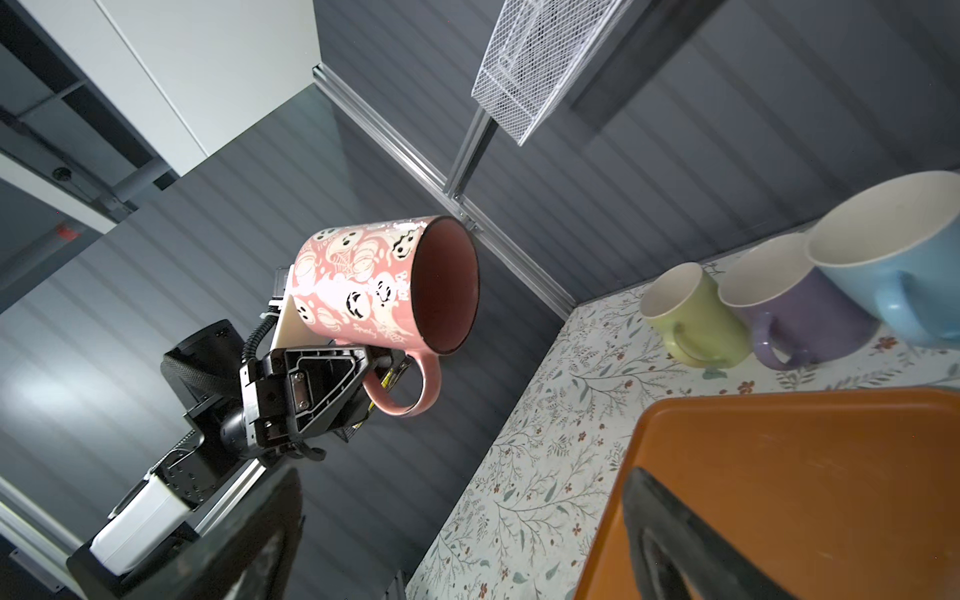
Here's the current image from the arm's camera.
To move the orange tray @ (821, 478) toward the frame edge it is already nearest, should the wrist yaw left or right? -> left
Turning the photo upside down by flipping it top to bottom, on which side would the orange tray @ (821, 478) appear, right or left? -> right
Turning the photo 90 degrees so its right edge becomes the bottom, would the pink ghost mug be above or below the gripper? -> above
